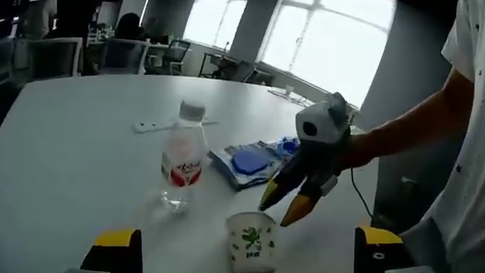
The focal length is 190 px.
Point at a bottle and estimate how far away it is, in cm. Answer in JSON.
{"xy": [184, 154], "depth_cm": 23.7}
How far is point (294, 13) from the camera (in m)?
2.42
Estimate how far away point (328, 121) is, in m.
0.26
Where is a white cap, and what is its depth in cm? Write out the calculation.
Position in the image: (192, 111)
Edges: (179, 108), (204, 113)
Span in pixels = √((204 − 179)² + (113 − 108)²) = 25 px
Physical span ≈ 3.1 cm
Distance from the camera = focal length × physical span / span in pixels = 190 × 3.1 / 25 = 23.6 cm
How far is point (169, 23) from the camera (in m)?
4.18
